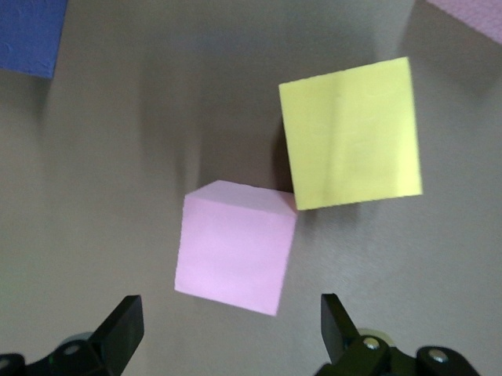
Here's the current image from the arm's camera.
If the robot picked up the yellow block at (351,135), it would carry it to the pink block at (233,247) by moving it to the left in the frame.
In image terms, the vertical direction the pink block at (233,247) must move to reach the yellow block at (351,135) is up.
